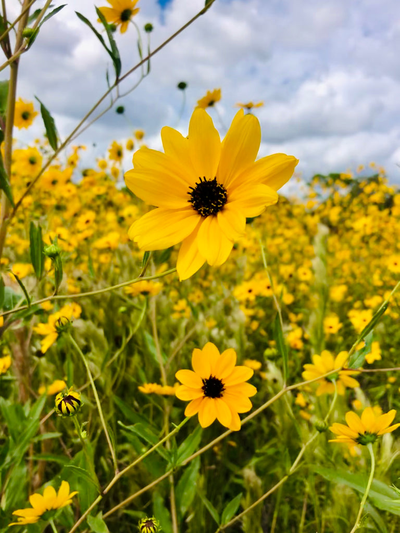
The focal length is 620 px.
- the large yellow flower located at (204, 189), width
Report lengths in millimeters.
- Close to 63 millimeters.
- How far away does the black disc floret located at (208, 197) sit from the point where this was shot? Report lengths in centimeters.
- 25.0 centimeters, roughly.
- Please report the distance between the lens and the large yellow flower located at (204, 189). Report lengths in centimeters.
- Its depth is about 24.9 centimeters.
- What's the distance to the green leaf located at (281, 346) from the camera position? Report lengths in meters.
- It's 0.287 meters away.
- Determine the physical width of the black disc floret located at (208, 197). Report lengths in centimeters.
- Around 1.6 centimeters, I'd say.
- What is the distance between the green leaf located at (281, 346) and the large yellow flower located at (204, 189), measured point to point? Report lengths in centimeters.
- Somewhere around 8.6 centimeters.
